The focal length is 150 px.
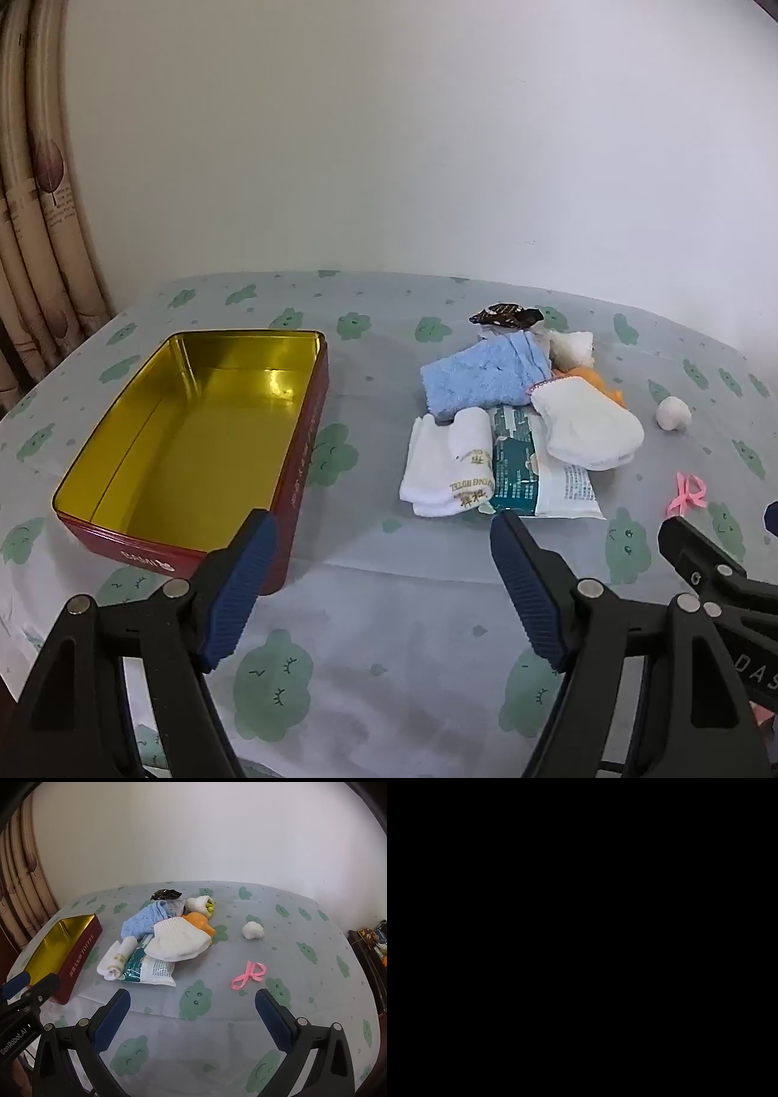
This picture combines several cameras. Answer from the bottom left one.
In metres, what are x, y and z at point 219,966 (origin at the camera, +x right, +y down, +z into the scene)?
(0.045, 0.032, 0.241)

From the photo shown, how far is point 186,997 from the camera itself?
0.205 m

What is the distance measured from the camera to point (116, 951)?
0.230 meters

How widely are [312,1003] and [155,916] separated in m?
0.305

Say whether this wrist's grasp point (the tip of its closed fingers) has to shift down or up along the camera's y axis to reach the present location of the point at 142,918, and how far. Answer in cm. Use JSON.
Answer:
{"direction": "up", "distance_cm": 9.0}

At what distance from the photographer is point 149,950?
0.197m

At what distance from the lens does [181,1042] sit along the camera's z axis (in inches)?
6.27

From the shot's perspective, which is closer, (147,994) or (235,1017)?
(235,1017)

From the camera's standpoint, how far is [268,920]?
1.070 feet

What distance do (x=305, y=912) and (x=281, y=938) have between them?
18.9 cm

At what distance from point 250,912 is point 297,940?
13.4 centimetres

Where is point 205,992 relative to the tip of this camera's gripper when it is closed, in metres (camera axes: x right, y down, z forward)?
(0.019, 0.030, 0.080)

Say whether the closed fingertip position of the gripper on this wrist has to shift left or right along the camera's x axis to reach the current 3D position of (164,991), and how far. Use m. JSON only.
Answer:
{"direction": "left", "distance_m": 0.042}

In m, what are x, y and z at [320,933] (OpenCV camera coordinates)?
(0.339, -0.036, 0.287)

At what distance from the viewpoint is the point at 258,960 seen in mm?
242

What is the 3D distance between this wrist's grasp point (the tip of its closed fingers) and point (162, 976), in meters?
0.081

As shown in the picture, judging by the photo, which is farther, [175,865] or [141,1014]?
[175,865]

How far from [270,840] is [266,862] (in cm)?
7.8

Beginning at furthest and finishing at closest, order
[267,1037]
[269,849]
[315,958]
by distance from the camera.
1. [269,849]
2. [315,958]
3. [267,1037]

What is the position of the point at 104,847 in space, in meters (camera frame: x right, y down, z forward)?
(-0.329, -0.372, 0.401)

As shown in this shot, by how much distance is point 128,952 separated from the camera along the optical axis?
0.734ft

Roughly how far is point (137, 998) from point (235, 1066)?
167 mm

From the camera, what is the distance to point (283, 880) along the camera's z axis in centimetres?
41.1

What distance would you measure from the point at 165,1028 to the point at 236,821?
1.693 feet

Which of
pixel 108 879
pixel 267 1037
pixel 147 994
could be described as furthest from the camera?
pixel 108 879

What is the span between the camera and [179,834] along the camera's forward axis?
364 mm

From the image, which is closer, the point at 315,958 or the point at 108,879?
the point at 315,958
